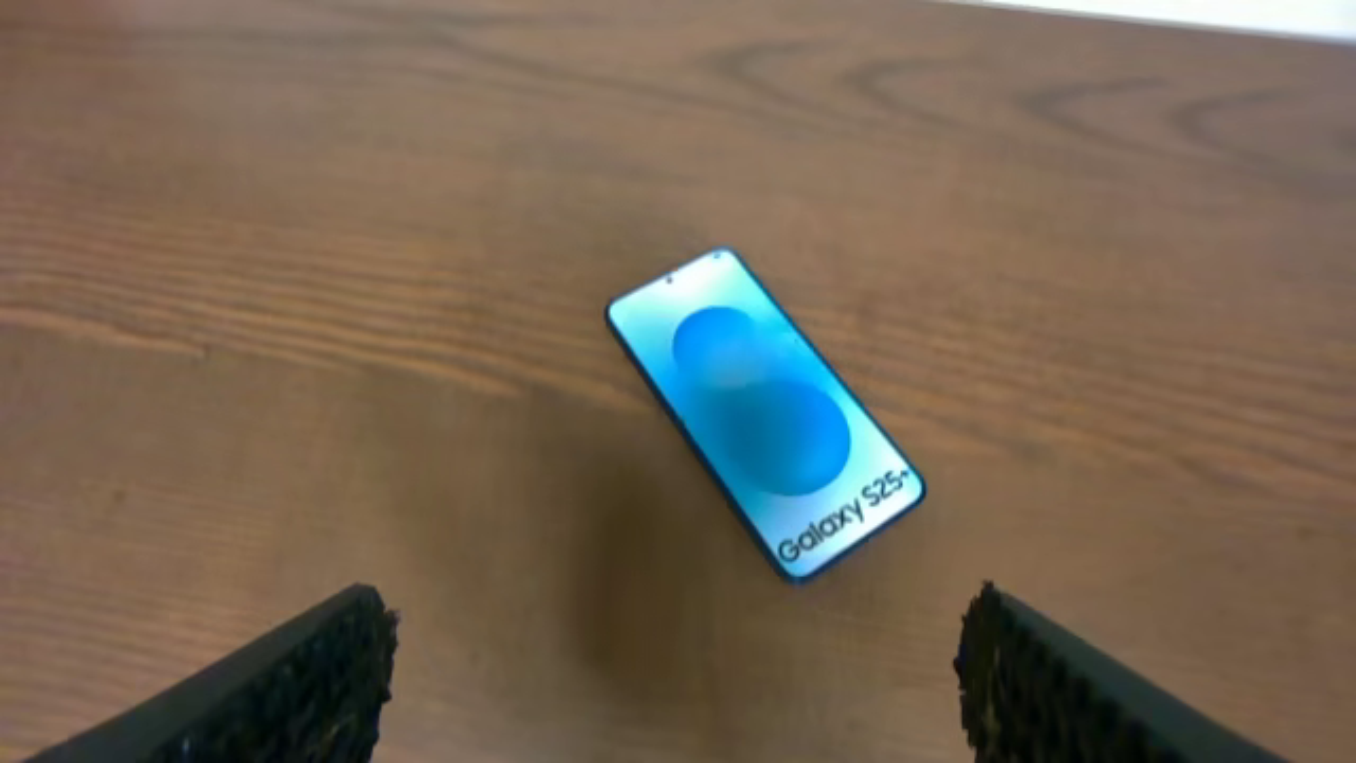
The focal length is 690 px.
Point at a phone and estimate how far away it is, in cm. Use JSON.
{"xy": [812, 469], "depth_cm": 29.2}
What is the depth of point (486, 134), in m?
0.40
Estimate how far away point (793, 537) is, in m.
0.28
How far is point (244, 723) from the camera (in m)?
0.06
